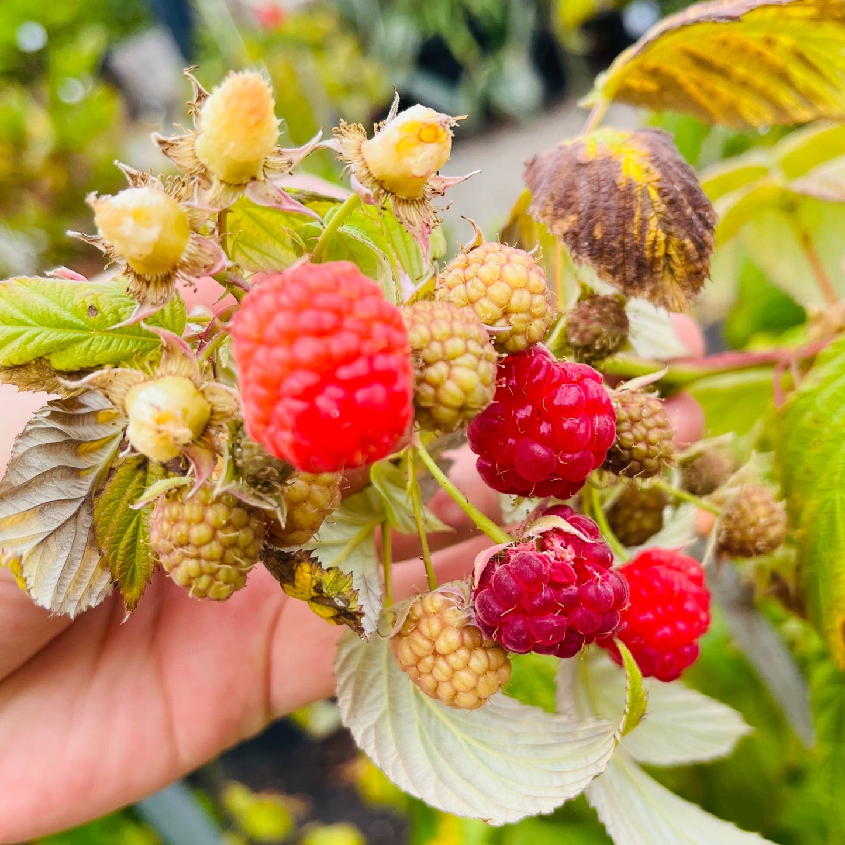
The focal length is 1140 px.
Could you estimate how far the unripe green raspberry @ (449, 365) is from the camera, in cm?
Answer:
Roughly 12.3 cm.
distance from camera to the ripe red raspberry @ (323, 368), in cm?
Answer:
Roughly 11.7 cm.
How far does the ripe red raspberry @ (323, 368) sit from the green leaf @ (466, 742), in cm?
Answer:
Roughly 6.7 cm.
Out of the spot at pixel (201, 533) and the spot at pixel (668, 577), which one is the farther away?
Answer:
The spot at pixel (668, 577).
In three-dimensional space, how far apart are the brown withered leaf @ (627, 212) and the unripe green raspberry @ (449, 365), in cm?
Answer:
Roughly 4.9 cm.
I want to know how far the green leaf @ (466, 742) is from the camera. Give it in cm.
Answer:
Roughly 15.8 cm.
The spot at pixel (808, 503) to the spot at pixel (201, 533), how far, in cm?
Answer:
Roughly 10.1 cm.
